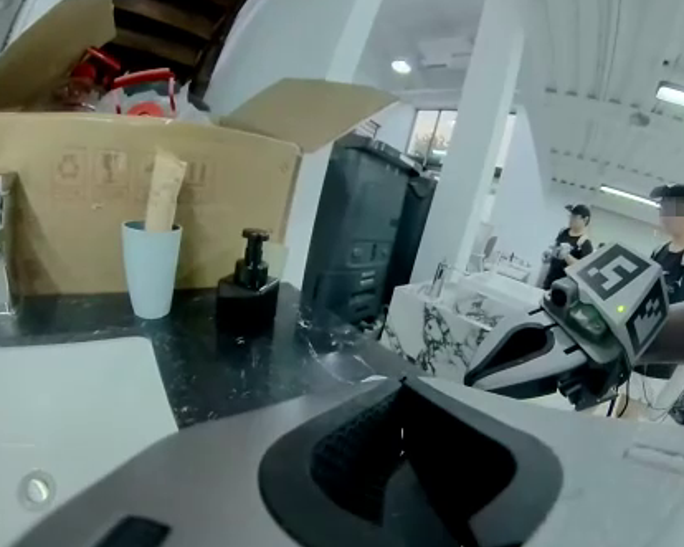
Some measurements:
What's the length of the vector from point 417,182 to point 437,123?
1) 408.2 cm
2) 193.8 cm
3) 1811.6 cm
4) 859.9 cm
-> 1) 408.2 cm
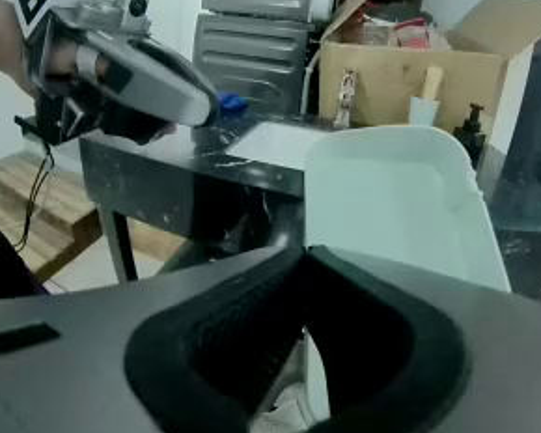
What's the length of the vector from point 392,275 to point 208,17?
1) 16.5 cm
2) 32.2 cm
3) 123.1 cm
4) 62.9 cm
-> 3) 123.1 cm
